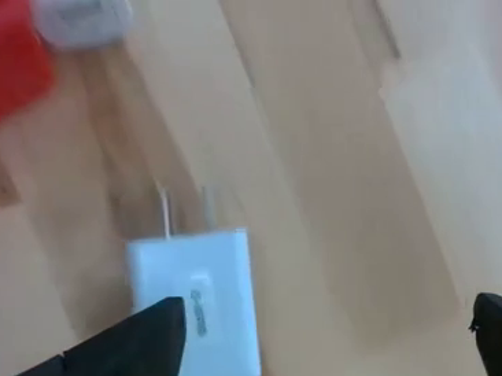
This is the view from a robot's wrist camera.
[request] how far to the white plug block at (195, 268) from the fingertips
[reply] 0.054 m
